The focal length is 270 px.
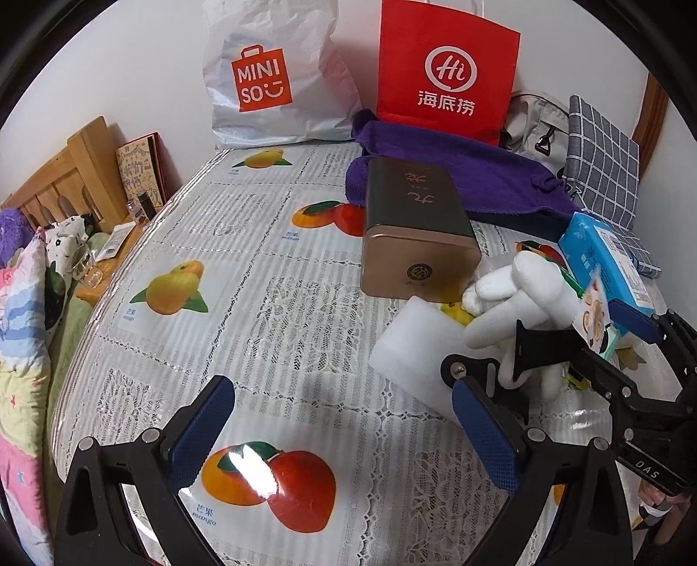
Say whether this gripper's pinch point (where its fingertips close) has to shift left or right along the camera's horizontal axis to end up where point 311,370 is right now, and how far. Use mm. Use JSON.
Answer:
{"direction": "left", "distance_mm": 21}

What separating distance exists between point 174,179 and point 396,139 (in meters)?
0.621

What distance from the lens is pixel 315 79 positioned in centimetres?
26.3

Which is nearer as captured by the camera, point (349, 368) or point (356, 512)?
point (356, 512)

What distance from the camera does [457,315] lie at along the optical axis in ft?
0.657

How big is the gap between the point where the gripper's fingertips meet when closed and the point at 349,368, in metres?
0.043

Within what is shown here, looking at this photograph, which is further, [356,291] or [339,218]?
[339,218]

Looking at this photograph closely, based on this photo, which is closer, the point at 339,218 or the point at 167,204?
the point at 339,218

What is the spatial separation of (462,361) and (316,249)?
156 millimetres

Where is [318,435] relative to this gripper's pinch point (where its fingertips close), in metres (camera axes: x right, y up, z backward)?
(-0.015, -0.045, -0.016)

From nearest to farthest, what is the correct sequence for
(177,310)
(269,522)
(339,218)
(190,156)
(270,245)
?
1. (269,522)
2. (177,310)
3. (270,245)
4. (339,218)
5. (190,156)

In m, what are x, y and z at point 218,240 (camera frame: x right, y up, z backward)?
(-0.125, 0.063, -0.243)

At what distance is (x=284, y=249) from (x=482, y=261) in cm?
19.0

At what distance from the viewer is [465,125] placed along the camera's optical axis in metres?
0.348

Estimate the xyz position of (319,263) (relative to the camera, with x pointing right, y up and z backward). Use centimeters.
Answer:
(-2.1, 3.4, -22.7)

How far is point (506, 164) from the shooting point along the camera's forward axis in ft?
1.189

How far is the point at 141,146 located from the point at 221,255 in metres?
0.596

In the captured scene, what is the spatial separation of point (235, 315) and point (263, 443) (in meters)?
0.097

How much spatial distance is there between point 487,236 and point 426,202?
0.406ft

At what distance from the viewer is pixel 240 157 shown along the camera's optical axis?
1.143ft

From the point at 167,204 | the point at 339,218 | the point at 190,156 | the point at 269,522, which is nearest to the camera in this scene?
the point at 269,522

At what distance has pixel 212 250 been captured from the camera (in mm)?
234

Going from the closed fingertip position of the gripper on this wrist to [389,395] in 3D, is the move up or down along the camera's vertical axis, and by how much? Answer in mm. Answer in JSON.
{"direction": "down", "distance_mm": 24}

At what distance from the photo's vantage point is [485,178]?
1.099ft

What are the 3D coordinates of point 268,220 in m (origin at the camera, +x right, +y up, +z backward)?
(-0.079, 0.086, -0.261)

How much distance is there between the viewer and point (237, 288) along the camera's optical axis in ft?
0.684

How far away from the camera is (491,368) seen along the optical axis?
13.4cm
